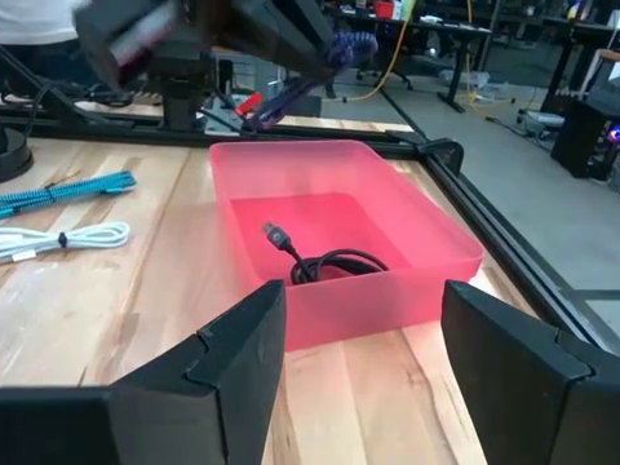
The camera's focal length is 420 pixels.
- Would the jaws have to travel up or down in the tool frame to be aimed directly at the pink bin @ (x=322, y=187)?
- down
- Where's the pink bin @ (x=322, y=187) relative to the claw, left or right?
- left
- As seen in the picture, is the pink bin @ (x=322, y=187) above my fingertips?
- yes
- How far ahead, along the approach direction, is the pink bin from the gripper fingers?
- 42 centimeters
